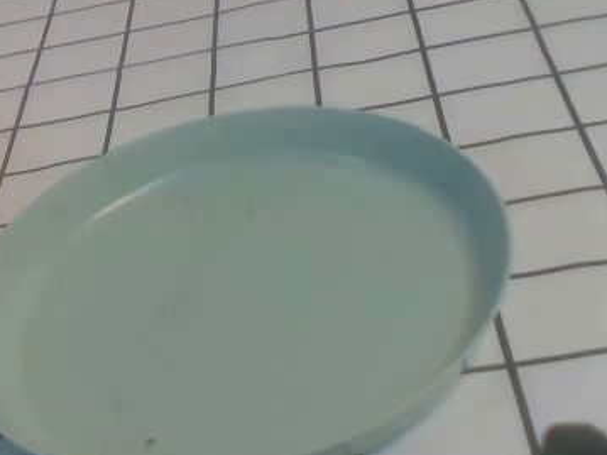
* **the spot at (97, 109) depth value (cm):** 46.9
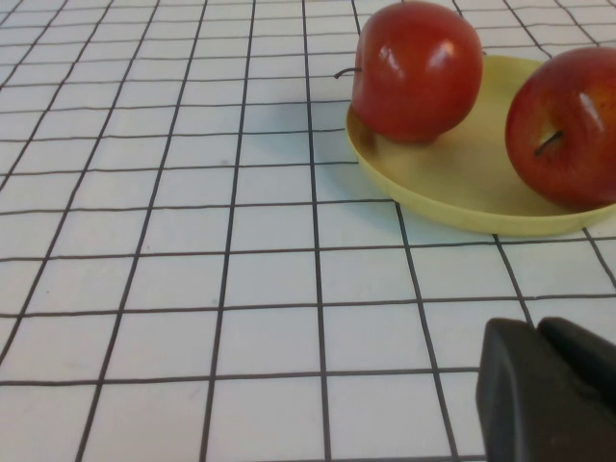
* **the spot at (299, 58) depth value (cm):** 48.3
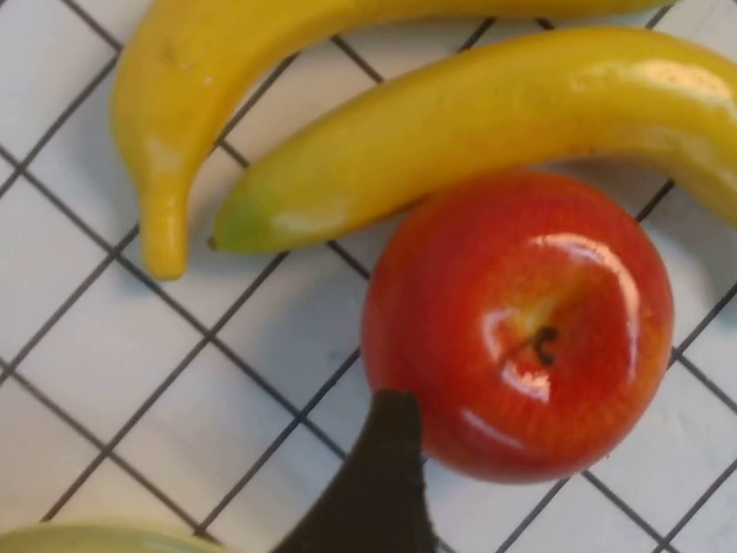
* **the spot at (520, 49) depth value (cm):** 20.6
